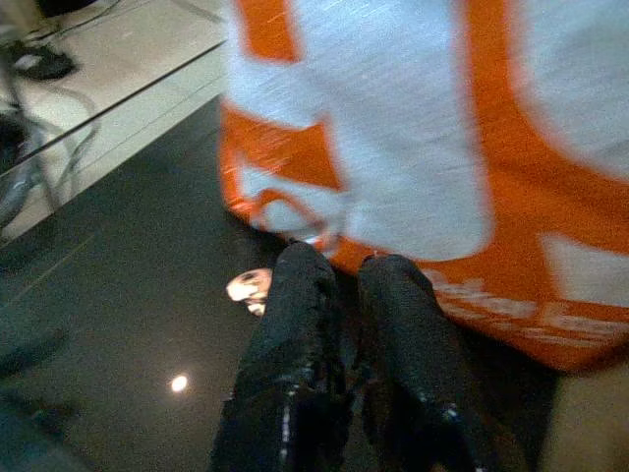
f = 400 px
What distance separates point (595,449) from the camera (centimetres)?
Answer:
About 19.0 cm.
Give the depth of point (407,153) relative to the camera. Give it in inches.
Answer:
About 6.4 in.
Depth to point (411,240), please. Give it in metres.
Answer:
About 0.192 m.
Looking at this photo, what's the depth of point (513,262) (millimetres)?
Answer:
About 170 mm.
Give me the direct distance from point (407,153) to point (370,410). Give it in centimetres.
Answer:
About 11.7 cm.
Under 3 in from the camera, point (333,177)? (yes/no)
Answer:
No.
